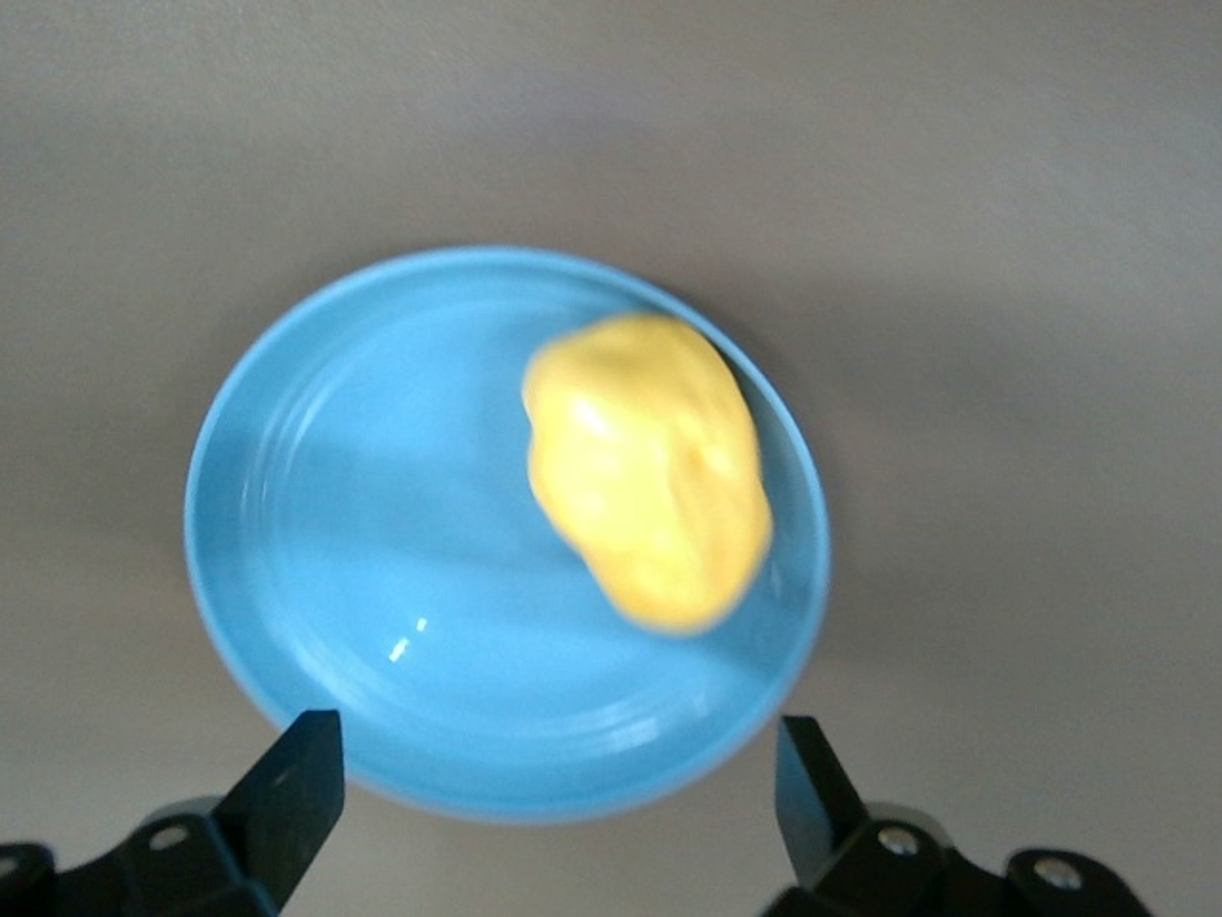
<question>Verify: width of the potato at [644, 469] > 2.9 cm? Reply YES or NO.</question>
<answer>YES</answer>
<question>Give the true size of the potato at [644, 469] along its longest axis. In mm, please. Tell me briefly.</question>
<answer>Judging from the image, the potato at [644, 469] is about 91 mm long.</answer>
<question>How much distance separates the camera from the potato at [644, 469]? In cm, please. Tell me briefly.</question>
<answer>The potato at [644, 469] appears at a camera distance of 18.2 cm.</answer>
